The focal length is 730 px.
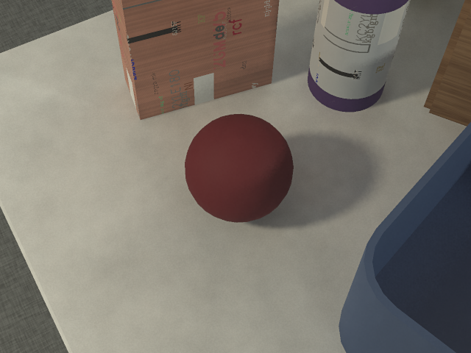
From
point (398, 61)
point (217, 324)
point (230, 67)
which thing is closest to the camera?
point (217, 324)

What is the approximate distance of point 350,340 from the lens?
1.323 ft

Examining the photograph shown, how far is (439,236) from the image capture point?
18.01 inches

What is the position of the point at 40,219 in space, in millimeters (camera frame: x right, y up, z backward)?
(-124, -27, -462)

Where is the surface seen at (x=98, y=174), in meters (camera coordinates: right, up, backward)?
(-0.091, 0.001, -0.481)

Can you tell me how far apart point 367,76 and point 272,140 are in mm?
98

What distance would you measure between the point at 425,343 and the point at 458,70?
20.6 centimetres

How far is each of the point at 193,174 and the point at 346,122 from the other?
5.33 inches

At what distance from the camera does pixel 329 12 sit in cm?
44.8

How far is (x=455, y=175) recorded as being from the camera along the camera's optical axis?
1.487ft

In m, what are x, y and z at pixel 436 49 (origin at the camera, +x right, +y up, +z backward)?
(0.151, 0.095, -0.545)

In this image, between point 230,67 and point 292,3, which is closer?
point 230,67

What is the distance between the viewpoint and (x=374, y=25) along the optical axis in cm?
43.9

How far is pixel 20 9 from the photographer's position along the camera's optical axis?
160.5 centimetres

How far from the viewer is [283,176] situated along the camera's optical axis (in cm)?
42.6

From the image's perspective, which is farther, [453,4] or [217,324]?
[453,4]

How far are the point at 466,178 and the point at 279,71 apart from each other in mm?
153

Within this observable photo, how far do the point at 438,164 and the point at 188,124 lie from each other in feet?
0.613

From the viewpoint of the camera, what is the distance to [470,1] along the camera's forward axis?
0.428 meters

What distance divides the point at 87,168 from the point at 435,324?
0.241 meters

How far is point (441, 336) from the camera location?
42.3 cm

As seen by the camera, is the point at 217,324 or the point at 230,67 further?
the point at 230,67

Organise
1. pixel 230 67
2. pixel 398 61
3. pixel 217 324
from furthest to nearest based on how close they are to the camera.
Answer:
1. pixel 398 61
2. pixel 230 67
3. pixel 217 324
